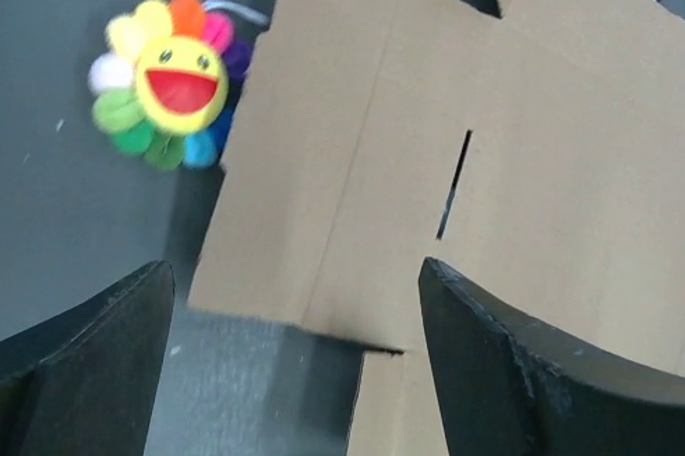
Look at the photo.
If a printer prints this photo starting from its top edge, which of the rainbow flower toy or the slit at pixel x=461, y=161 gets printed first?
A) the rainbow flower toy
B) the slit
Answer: A
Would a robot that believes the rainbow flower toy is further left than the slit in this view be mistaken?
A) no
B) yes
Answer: A
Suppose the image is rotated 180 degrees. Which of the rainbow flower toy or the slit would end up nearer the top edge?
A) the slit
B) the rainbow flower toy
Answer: A
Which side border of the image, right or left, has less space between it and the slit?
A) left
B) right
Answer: B
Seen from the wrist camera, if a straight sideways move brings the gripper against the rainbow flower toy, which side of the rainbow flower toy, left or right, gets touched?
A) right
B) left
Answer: A
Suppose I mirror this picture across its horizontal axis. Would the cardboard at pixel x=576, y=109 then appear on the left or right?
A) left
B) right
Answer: B
